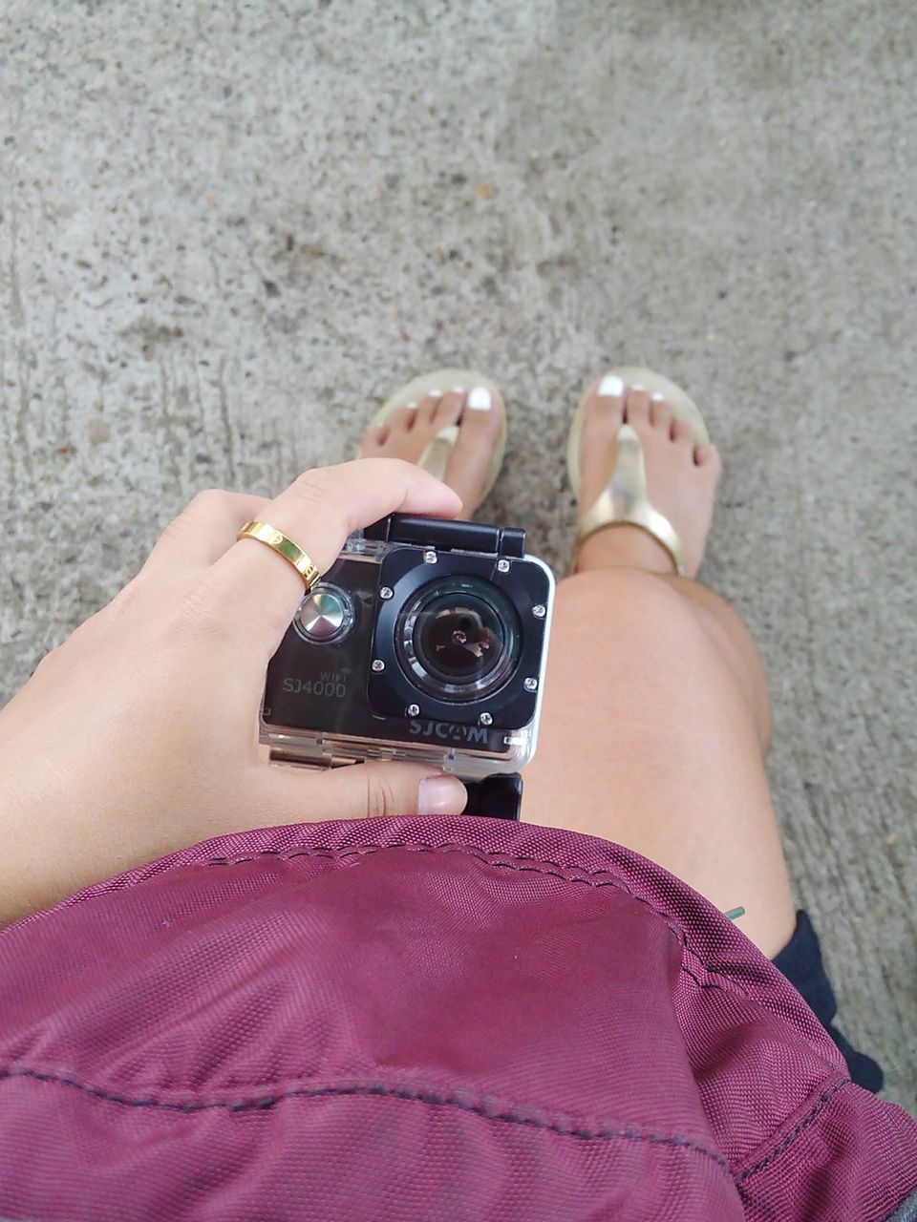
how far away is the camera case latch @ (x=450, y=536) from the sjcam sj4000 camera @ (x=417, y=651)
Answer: It comes to 27 mm.
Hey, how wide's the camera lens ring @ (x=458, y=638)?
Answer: It measures about 29 mm.
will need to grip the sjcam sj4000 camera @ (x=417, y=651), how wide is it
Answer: roughly 74 mm
